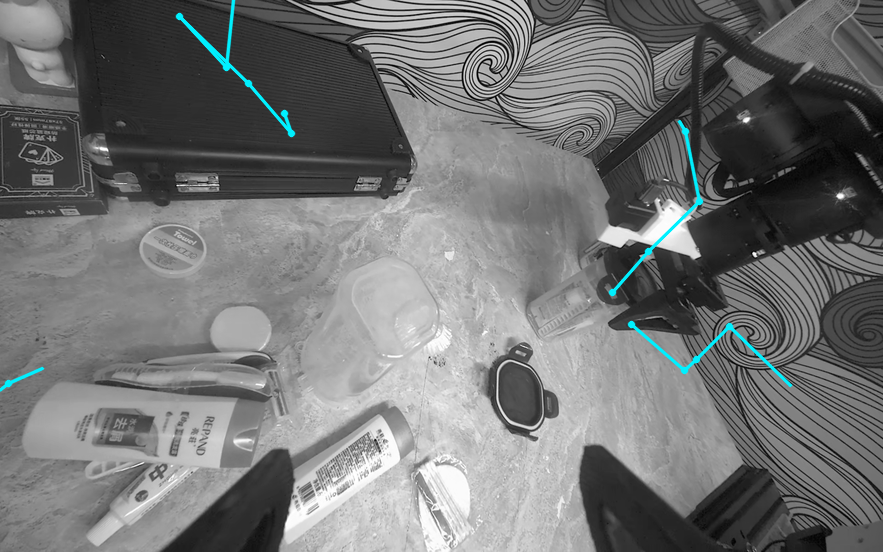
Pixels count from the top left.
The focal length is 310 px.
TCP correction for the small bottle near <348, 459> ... left by 2.9 inches / down by 6.1 inches
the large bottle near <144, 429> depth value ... 7.7 inches
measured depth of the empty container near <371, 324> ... 7.8 inches
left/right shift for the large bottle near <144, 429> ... left by 7.3 inches
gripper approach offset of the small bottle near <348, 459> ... 4.3 inches
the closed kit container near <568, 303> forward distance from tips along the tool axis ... 11.3 inches
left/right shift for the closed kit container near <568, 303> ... right by 6.9 inches
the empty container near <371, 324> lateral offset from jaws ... left by 1.6 inches
